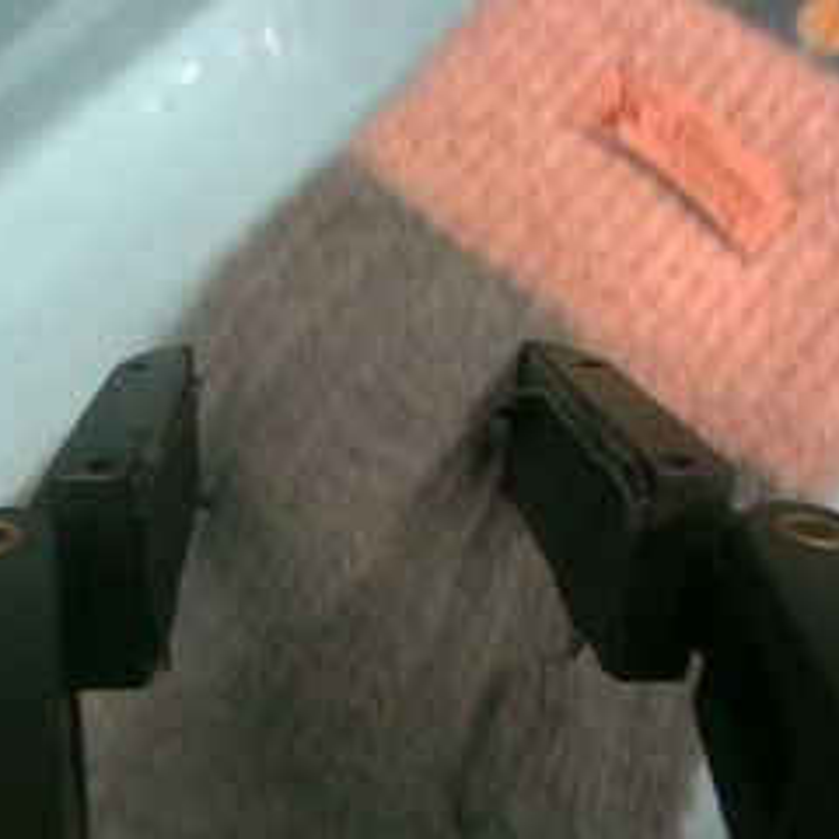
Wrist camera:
compared to the grey cloth located at column 337, row 578, the small tag is more to the right in this shot.
Vertical direction in the photo, the grey cloth located at column 337, row 578 to the small tag: up.
